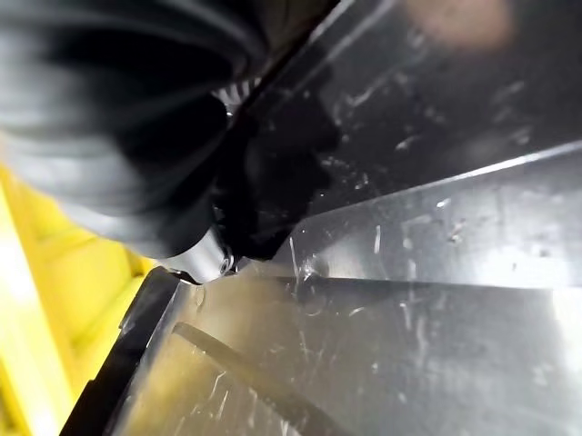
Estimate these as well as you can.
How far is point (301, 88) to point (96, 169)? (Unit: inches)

1.7

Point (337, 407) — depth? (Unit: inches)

2.3

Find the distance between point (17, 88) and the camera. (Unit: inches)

1.6

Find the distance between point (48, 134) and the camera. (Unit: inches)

1.8

